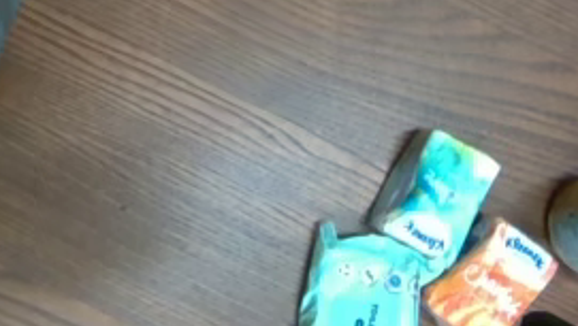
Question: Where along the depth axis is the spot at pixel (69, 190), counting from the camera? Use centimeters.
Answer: 42.8 cm

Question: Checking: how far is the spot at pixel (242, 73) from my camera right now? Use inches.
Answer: 17.9 in

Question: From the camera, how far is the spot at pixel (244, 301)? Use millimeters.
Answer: 455 mm

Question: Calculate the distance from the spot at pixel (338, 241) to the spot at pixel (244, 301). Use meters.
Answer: 0.071 m

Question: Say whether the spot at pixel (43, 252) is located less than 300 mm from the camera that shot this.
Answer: nope

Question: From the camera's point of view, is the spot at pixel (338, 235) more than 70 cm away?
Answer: nope

